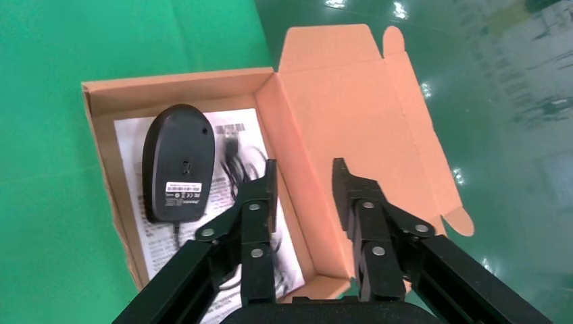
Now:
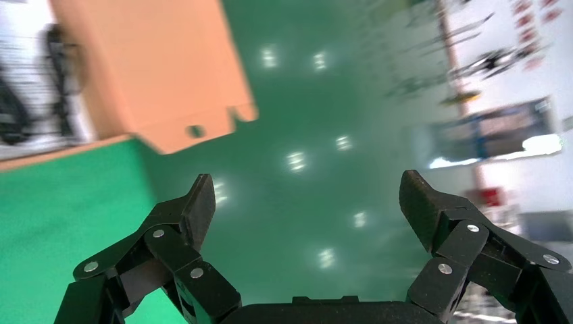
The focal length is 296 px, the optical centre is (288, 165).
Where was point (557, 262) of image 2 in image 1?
on the gripper
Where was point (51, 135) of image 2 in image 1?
hidden
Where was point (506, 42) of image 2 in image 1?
out of view
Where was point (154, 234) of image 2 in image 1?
on the gripper
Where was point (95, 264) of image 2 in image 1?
on the gripper
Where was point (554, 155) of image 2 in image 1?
out of view
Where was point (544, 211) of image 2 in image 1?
out of view
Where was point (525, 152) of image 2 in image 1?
out of view
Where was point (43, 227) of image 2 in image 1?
out of view
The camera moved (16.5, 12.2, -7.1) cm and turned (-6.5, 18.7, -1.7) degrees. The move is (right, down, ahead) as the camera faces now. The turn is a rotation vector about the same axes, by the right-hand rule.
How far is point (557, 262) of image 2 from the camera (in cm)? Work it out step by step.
Match in image 1: it moves with the camera, so can't triangulate
Depth by eye ≈ 8.6 cm
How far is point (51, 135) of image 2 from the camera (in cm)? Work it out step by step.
Match in image 1: hidden, so can't triangulate
Depth by eye ≈ 35.5 cm
